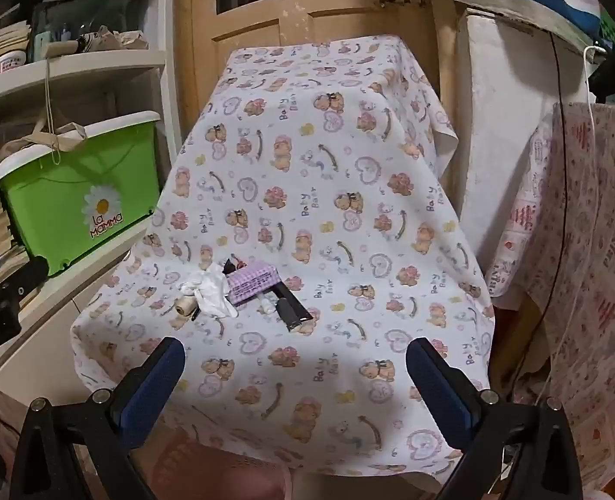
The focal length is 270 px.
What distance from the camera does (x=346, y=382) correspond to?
0.235 metres

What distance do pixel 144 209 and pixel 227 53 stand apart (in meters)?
0.517

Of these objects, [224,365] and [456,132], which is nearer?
[224,365]

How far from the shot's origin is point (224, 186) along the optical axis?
0.372 m

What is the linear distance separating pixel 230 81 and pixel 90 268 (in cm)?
46.0

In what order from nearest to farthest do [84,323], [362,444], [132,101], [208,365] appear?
[362,444], [208,365], [84,323], [132,101]

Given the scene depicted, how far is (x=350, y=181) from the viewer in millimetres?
330

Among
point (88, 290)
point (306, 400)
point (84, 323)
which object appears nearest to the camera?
point (306, 400)

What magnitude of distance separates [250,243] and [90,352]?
0.305 metres

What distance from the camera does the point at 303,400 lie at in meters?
0.218

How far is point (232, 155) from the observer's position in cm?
35.2

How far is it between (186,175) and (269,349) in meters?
0.283

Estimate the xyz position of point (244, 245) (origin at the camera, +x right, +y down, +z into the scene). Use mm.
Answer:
(-96, -8, 399)

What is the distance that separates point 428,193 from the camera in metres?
0.294

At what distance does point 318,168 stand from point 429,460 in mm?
347

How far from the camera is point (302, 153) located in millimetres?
328

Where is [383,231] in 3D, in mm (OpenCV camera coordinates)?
(102, -26, 346)

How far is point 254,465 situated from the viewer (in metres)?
0.443

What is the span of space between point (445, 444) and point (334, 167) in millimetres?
330

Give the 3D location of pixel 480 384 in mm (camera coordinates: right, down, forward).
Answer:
(182, 136, 206)

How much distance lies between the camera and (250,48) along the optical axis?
0.464 metres
